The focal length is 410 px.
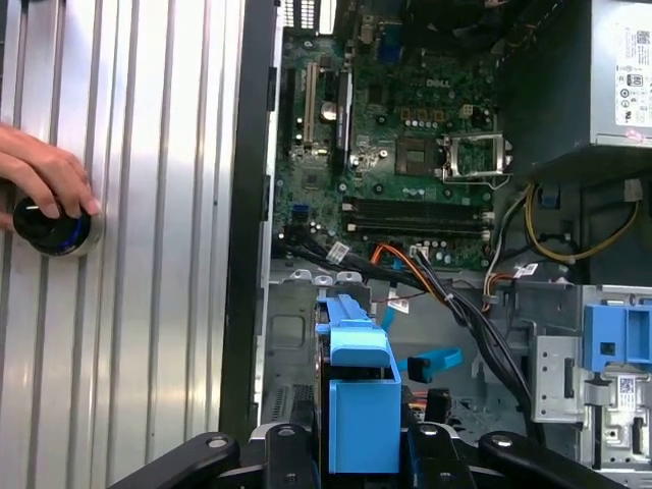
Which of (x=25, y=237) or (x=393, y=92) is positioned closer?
(x=25, y=237)

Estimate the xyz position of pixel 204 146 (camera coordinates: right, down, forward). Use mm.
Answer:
(-132, -114, 445)

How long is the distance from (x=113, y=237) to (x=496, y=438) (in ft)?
1.41

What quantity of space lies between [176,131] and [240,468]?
412mm

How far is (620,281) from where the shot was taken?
390 mm

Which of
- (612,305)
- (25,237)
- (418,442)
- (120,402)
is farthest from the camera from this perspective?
(120,402)

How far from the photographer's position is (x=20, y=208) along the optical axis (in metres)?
0.38

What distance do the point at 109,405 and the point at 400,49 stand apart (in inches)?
19.26

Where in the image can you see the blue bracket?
(361, 401)

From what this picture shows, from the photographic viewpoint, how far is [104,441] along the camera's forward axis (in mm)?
422

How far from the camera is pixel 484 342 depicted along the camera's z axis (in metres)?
0.33

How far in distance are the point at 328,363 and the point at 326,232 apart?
306 millimetres

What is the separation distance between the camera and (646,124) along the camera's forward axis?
300 mm

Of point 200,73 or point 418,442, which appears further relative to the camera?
point 200,73

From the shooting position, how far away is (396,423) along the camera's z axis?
11.5cm

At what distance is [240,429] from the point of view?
0.26 meters

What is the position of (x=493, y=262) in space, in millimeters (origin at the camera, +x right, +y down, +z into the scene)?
(178, 14, 423)

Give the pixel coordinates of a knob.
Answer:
(51, 227)

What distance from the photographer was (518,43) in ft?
1.32
